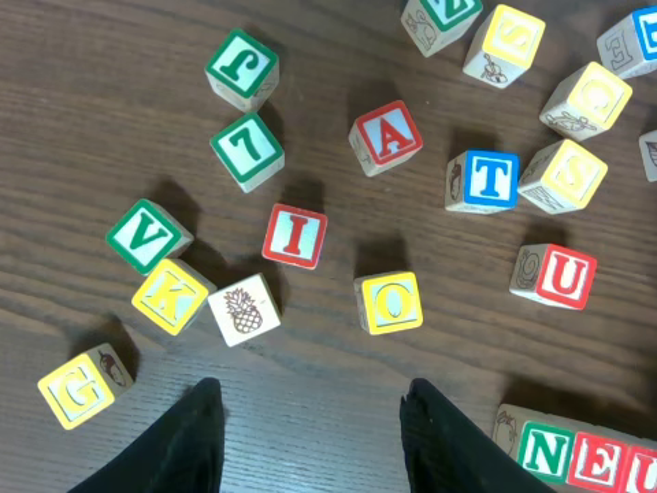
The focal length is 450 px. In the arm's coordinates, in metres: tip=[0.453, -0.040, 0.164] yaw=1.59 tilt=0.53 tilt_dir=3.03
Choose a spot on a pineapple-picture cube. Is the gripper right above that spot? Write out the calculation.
Pineapple-picture cube: pixel (241, 303)
Going straight down, the gripper lands at: (286, 324)
Gap right in the image ≈ -0.025 m
Gap up in the image ≈ 0.014 m
Image right, in the arm's axes = (cos(yaw), sin(yaw)) = (cos(1.59), sin(1.59)) = (-0.019, 1.000)
Image up, in the arm's axes = (-sin(yaw), cos(yaw)) = (-1.000, -0.019)
Move = gap right × image right + gap up × image up = -0.025 × (-0.019, 1.000) + 0.014 × (-1.000, -0.019) = (-0.014, -0.025) m
New position = tip + move = (0.453, -0.040) + (-0.014, -0.025) = (0.439, -0.065) m
Length of the move = √((-0.014)² + (-0.025)²) = 0.029 m
Lined up (within 0.02 m)? 0.029 ≥ 0.02, so no
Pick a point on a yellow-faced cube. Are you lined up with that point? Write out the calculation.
Yellow-faced cube: pixel (386, 292)
Going straight down, the gripper lands at: (286, 324)
Gap right in the image ≈ 0.052 m
Gap up in the image ≈ 0.020 m
Image right, in the arm's axes = (cos(yaw), sin(yaw)) = (cos(1.59), sin(1.59)) = (-0.019, 1.000)
Image up, in the arm's axes = (-sin(yaw), cos(yaw)) = (-1.000, -0.019)
Move = gap right × image right + gap up × image up = 0.052 × (-0.019, 1.000) + 0.020 × (-1.000, -0.019) = (-0.021, 0.052) m
New position = tip + move = (0.453, -0.040) + (-0.021, 0.052) = (0.432, 0.012) m
Length of the move = √((-0.021)² + 0.052²) = 0.056 m
Lined up (within 0.02 m)? 0.056 ≥ 0.02, so no
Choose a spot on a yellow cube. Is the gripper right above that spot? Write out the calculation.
Yellow cube: pixel (567, 171)
Going straight down, the gripper lands at: (286, 324)
Gap right in the image ≈ 0.155 m
Gap up in the image ≈ 0.088 m
Image right, in the arm's axes = (cos(yaw), sin(yaw)) = (cos(1.59), sin(1.59)) = (-0.019, 1.000)
Image up, in the arm's axes = (-sin(yaw), cos(yaw)) = (-1.000, -0.019)
Move = gap right × image right + gap up × image up = 0.155 × (-0.019, 1.000) + 0.088 × (-1.000, -0.019) = (-0.091, 0.153) m
New position = tip + move = (0.453, -0.040) + (-0.091, 0.153) = (0.362, 0.113) m
Length of the move = √((-0.091)² + 0.153²) = 0.178 m
Lined up (within 0.02 m)? 0.178 ≥ 0.02, so no
